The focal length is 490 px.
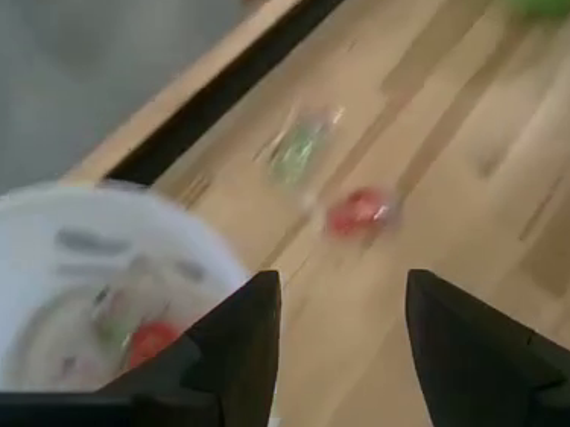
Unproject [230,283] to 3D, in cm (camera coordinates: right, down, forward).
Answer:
(-2.5, 3.2, 22.8)

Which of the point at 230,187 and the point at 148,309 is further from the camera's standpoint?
the point at 230,187

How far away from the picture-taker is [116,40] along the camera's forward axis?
4.435 feet

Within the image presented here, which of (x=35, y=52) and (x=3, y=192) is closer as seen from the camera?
(x=3, y=192)

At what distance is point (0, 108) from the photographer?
4.057 feet

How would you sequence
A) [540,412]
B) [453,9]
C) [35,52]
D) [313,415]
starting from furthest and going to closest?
1. [35,52]
2. [453,9]
3. [313,415]
4. [540,412]

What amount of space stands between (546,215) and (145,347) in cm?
30.5

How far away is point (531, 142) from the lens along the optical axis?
0.394m

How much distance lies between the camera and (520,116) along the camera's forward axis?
0.401m

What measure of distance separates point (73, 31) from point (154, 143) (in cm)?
120.6

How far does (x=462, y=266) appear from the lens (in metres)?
0.347

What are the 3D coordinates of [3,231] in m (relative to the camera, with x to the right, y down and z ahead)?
(-0.115, 0.007, 0.205)

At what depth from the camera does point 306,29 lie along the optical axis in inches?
15.39

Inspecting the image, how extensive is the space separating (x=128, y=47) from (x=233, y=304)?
1408mm

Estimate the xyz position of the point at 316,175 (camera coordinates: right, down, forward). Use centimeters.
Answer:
(2.3, -2.7, 35.4)

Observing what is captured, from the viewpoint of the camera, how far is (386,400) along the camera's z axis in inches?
12.15

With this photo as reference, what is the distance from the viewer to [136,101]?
1.297 m

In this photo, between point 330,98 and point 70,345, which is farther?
point 330,98

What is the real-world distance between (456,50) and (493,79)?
4.0 centimetres

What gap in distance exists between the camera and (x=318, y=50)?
0.390m

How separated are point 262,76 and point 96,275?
0.618 feet

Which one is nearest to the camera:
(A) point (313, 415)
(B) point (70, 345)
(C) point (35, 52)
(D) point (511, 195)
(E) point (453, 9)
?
(B) point (70, 345)

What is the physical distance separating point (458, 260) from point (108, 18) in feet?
4.333
